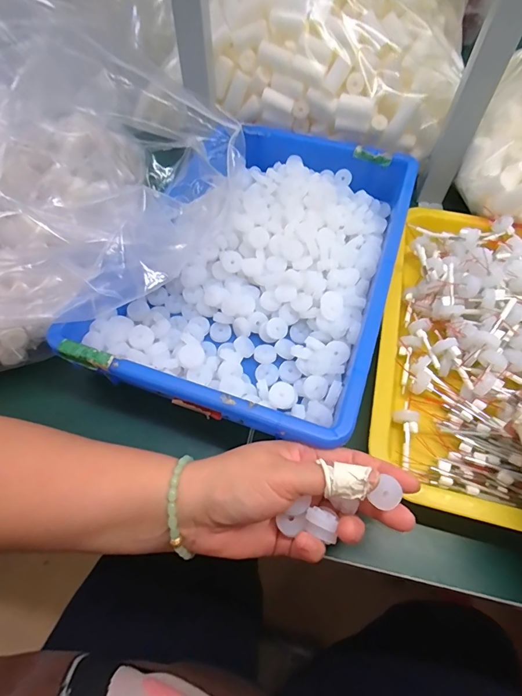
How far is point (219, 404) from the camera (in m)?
0.357
